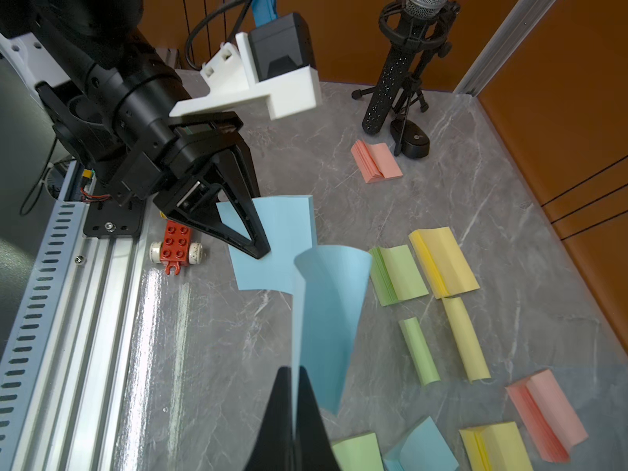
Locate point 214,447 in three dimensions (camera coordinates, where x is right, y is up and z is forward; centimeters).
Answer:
(-10.8, -21.2, 28.0)

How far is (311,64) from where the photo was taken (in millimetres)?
149

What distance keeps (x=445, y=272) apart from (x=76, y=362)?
49.6cm

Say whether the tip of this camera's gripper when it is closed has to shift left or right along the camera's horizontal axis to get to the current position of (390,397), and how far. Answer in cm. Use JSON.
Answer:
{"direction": "right", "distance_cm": 10.1}

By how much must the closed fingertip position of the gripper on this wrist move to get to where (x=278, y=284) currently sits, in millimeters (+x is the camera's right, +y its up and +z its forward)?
(-21, 13, 110)

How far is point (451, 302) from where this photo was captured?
41.5cm

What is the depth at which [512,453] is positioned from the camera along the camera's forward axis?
34.4 centimetres

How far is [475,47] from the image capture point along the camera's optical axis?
25.60 inches

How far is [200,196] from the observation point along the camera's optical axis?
0.185 meters

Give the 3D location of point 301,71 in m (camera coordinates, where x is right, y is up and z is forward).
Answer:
(-0.007, 0.084, 0.144)

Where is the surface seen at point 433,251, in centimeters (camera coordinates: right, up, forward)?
(18.5, -2.3, 43.3)

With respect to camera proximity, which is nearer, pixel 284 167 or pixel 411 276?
pixel 411 276

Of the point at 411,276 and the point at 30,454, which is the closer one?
the point at 30,454

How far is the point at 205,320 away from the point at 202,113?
247 mm

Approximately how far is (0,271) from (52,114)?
0.205 m

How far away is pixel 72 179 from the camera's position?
0.362m

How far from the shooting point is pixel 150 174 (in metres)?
0.146

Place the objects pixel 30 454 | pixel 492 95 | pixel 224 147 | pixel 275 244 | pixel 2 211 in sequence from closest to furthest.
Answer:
pixel 224 147 → pixel 275 244 → pixel 30 454 → pixel 2 211 → pixel 492 95

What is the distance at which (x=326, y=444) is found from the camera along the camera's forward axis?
0.207ft

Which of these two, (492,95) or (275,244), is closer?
(275,244)

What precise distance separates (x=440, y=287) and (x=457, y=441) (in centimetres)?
17.6

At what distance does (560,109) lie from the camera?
1.817 ft

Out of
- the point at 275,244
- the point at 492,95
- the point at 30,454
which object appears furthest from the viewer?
the point at 492,95

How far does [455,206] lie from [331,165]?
0.793ft

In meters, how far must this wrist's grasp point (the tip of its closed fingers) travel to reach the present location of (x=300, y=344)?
0.012

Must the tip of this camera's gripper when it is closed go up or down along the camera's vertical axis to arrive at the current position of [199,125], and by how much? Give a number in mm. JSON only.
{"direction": "up", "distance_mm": 115}
